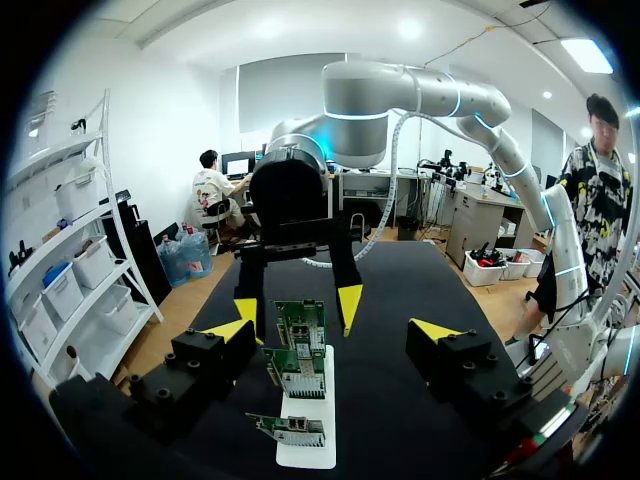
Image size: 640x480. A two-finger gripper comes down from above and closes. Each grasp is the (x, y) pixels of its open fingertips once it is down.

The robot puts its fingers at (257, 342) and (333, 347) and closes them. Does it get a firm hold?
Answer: Yes

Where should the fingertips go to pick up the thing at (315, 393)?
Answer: [[275, 339], [329, 368]]

